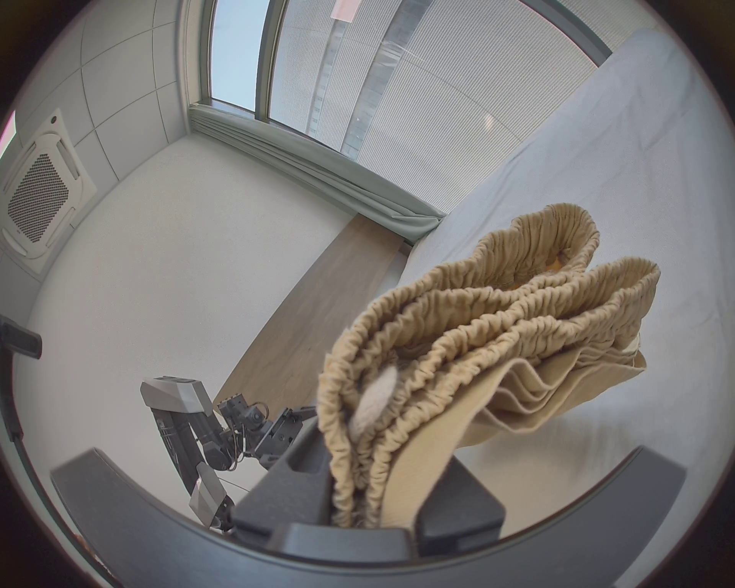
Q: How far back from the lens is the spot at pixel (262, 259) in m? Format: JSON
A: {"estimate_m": 1.070}
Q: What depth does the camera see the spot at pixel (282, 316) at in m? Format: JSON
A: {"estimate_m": 0.967}
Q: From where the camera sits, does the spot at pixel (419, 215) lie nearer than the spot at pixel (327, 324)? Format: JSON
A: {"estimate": false}
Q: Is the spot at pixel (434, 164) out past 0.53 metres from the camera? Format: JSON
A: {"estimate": true}
